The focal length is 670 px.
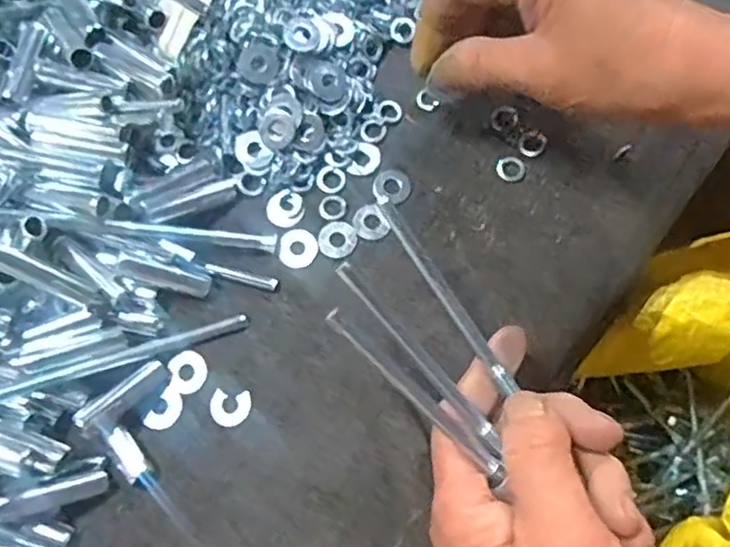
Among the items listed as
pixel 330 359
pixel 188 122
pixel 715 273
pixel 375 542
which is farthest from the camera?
pixel 715 273

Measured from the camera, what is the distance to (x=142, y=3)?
33.3cm

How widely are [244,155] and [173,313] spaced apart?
0.085m

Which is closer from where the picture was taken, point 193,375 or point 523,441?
point 523,441

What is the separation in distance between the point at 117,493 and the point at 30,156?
156 mm

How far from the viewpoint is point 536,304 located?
30.7 centimetres

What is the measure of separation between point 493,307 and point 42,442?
20.2 cm

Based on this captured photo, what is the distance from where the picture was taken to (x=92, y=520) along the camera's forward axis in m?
0.284

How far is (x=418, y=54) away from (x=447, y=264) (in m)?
0.097

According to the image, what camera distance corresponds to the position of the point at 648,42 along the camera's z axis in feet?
0.803

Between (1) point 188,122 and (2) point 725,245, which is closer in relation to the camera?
(1) point 188,122

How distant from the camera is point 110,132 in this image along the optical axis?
12.44 inches

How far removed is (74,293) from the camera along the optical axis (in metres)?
0.289

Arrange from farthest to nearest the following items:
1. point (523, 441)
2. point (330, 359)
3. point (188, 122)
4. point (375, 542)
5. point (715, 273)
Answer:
point (715, 273)
point (188, 122)
point (330, 359)
point (375, 542)
point (523, 441)

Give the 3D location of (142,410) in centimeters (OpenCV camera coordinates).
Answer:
(-9.9, 6.1, 29.9)

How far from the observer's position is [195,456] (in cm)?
29.2

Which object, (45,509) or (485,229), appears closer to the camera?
(45,509)

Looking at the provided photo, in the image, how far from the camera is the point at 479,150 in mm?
338

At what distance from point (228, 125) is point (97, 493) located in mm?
182

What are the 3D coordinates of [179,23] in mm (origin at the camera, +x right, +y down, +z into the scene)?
(-93, -126, 336)

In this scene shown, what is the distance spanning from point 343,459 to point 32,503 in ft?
0.422

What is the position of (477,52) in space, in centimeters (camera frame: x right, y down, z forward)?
(4.9, -9.5, 28.9)

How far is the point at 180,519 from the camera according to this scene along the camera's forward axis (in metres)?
0.282
